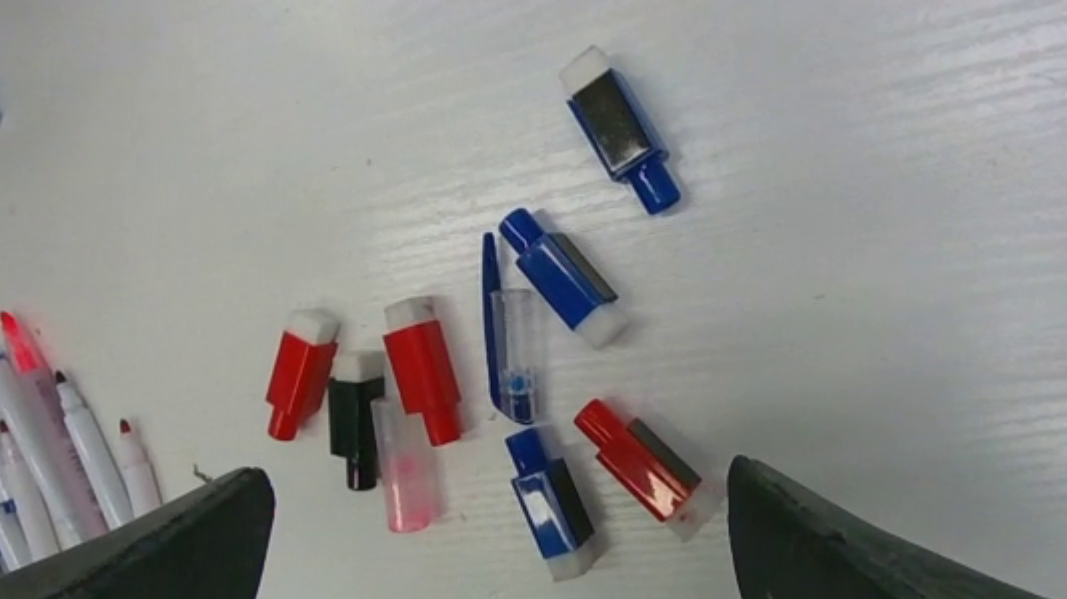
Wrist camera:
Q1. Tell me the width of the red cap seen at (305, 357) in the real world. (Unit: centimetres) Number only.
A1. 1.6

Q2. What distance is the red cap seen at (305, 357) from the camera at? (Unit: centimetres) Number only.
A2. 22.9

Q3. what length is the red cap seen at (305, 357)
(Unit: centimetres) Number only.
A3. 4.1

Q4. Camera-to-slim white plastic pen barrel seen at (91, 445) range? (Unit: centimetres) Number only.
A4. 28.4

